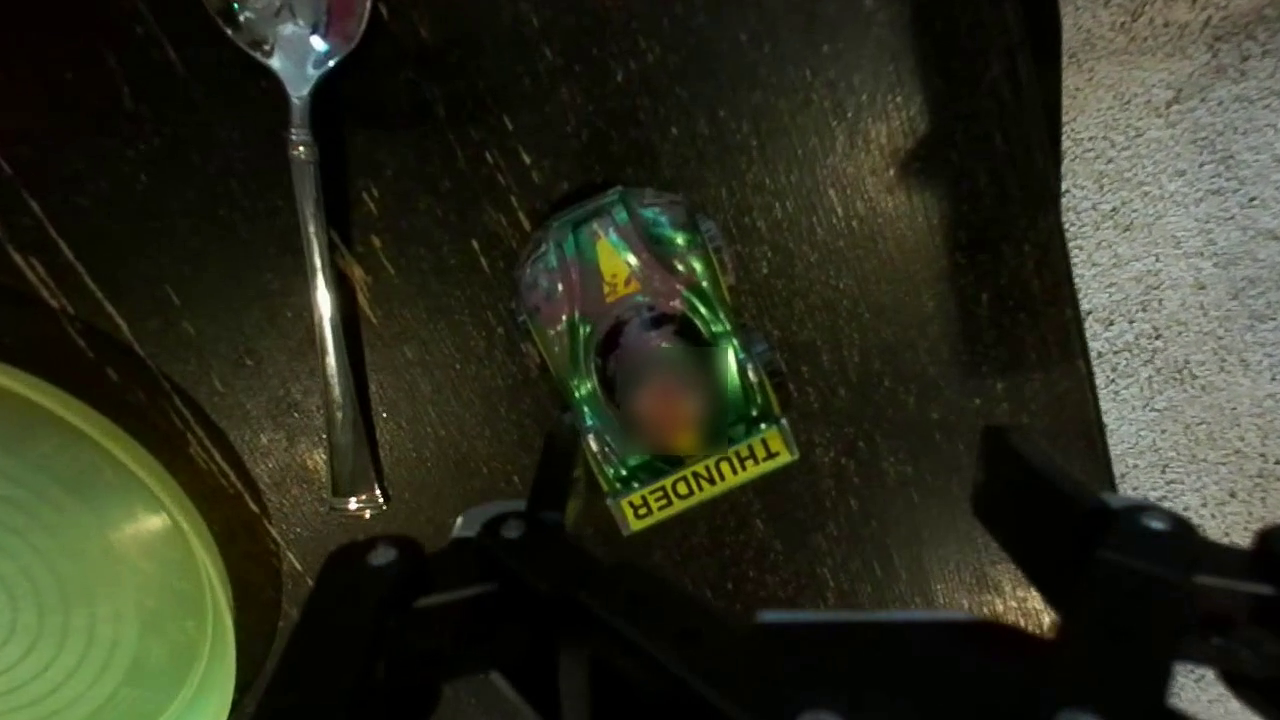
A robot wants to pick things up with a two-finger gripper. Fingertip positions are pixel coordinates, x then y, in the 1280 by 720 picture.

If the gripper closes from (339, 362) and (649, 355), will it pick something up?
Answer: No

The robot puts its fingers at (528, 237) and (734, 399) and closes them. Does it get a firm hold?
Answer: No

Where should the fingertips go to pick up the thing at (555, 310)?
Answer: [[519, 385], [764, 278]]

